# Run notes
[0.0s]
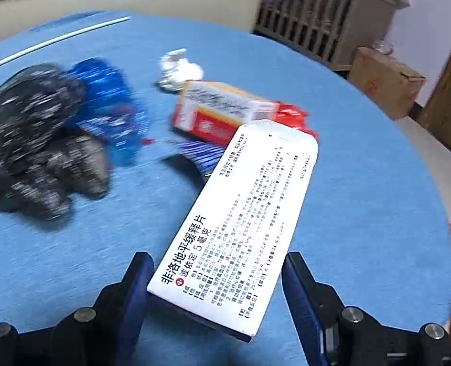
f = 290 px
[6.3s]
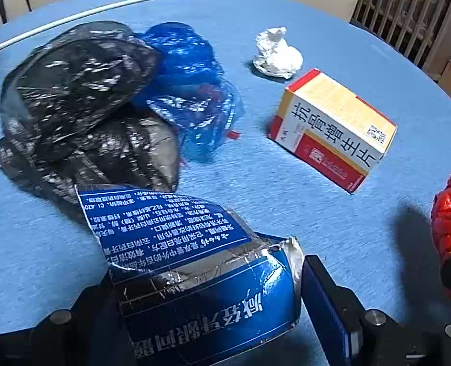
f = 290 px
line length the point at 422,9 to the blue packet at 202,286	1.959 meters
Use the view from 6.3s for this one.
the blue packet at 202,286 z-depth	0.092 meters
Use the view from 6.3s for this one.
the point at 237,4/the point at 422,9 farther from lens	The point at 422,9
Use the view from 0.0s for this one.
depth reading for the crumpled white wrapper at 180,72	0.327 meters
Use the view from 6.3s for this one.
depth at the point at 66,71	0.126 meters
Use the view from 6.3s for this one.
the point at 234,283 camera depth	0.096 meters
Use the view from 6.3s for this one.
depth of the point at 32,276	0.135 meters
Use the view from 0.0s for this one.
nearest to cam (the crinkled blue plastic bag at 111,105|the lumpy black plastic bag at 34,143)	The lumpy black plastic bag
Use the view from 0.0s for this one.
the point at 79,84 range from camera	0.180 meters
